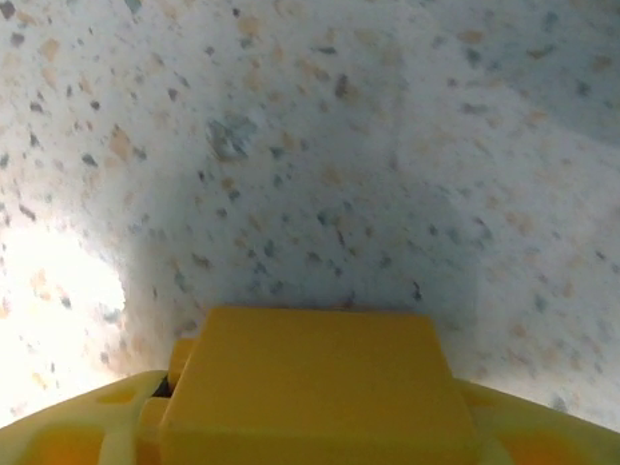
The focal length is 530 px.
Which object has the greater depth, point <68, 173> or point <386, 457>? Point <68, 173>
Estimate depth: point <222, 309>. Around 3.6 inches
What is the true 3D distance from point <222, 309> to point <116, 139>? Around 1.3 inches
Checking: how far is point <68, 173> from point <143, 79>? Around 0.8 inches
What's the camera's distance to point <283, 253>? Around 3.7 inches
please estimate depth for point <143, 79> Around 3.2 inches
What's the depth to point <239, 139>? Around 3.4 inches
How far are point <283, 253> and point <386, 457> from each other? Around 1.5 inches
